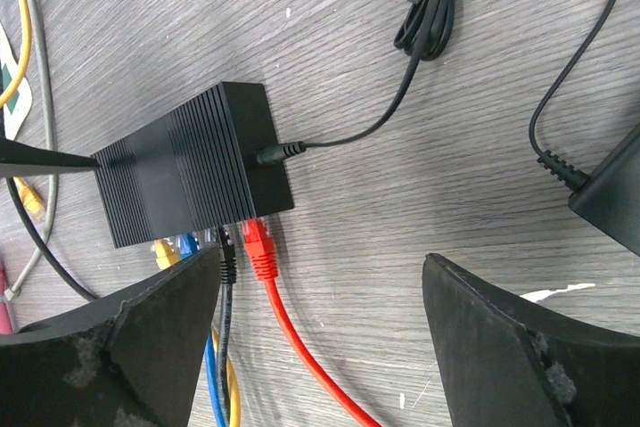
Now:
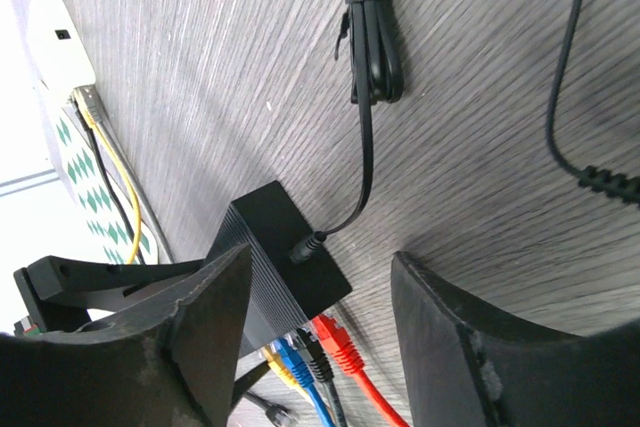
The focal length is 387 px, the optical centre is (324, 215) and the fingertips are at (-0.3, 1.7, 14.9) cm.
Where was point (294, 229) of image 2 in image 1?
[266, 133]
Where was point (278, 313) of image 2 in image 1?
[217, 204]
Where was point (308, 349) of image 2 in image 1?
[224, 250]
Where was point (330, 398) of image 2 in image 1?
[224, 301]
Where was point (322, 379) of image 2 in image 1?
[225, 280]
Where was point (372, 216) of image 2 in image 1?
[347, 145]
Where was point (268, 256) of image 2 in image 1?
[239, 146]
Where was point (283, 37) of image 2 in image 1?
out of view
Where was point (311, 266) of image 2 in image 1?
[275, 171]
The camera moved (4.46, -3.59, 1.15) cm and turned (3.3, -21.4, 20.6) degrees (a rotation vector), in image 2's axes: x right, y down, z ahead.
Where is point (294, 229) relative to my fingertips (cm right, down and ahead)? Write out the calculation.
In image 1: (266, 133)
Lens distortion: small
With the camera's turn undone = (266, 133) rotated by (-3.3, 21.4, -20.6) degrees = (388, 155)
Parallax in x = 388 - 294 = 94 px
Pixels from centre = 388 - 324 = 64 px
Depth = (focal length × move right - pixels from centre × move ahead) / parallax = (387 × 4.46 - 64 × 1.15) / 94 = (1726.02 - 73.6) / 94 = 1652.42 / 94 = 17.6 cm
Right of the camera = (x - centre x) × depth / focal length = (294 - 324) × 17.6 / 387 = -1.4 cm
Down from the camera = (y - centre y) × depth / focal length = (229 - 215) × 17.6 / 387 = 0.6 cm
Offset = (right, down, depth) - fingertips = (-1.4, 0.6, 17.6) - (-0.3, 1.7, 14.9) = (-1.1, -1.1, 2.7) cm
Would closing now pinch that exact spot? no
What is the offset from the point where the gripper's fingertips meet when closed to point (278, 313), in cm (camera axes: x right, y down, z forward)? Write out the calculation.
In image 1: (217, 204)
Lens distortion: small
With the camera's turn undone = (217, 204) rotated by (-3.3, 21.4, -20.6) degrees = (368, 238)
Parallax in x = 368 - 278 = 90 px
Pixels from centre = 368 - 324 = 44 px
Depth = (focal length × move right - pixels from centre × move ahead) / parallax = (387 × 4.46 - 44 × 1.15) / 90 = (1726.02 - 50.6) / 90 = 1675.42 / 90 = 18.6 cm
Right of the camera = (x - centre x) × depth / focal length = (278 - 324) × 18.6 / 387 = -2.2 cm
Down from the camera = (y - centre y) × depth / focal length = (313 - 215) × 18.6 / 387 = 4.7 cm
Offset = (right, down, depth) - fingertips = (-2.2, 4.7, 18.6) - (-0.3, 1.7, 14.9) = (-1.9, 3.0, 3.7) cm
Would closing now pinch that exact spot? no
